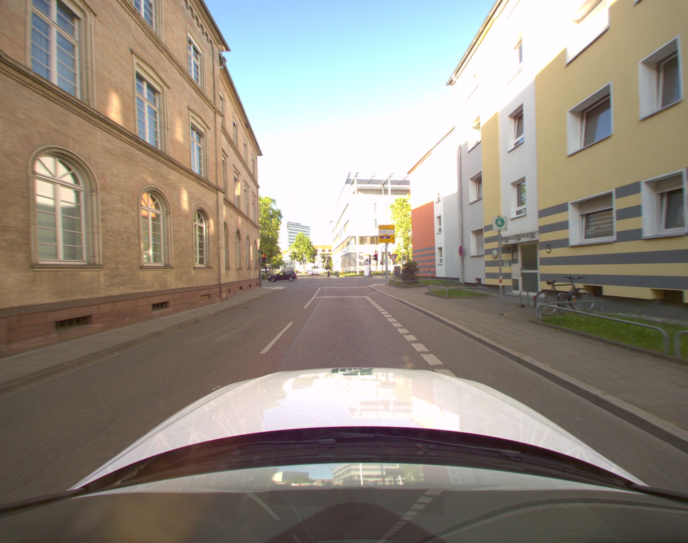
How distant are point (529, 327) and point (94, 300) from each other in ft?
36.3

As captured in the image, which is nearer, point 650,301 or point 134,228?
point 650,301

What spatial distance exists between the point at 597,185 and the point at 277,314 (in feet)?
34.5

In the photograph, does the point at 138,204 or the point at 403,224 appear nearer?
the point at 138,204

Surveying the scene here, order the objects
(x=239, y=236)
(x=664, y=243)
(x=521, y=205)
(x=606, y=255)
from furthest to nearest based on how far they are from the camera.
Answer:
(x=239, y=236) > (x=521, y=205) > (x=606, y=255) > (x=664, y=243)

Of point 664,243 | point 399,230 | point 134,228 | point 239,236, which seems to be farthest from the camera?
point 399,230

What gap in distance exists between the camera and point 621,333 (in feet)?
15.7

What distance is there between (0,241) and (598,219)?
1459 centimetres

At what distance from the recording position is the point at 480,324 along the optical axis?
21.5 feet

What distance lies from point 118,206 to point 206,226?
5.06 metres

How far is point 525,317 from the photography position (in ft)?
22.8

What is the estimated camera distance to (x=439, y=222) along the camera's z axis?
76.9 feet

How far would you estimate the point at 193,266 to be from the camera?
11.4 meters

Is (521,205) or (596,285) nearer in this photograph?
(596,285)

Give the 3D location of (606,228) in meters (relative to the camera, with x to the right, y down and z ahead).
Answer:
(7.36, -1.17, 7.35)

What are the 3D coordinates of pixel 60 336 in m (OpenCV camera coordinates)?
(-6.70, 1.52, 5.97)

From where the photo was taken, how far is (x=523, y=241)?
32.9ft

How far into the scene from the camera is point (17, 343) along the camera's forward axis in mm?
5241

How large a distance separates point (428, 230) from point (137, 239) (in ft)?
73.7

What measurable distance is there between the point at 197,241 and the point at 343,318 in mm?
8502

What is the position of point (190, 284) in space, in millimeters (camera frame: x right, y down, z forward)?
(-6871, 638, 11173)

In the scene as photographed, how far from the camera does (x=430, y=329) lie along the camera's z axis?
6.49m

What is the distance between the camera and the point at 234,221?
17505 mm
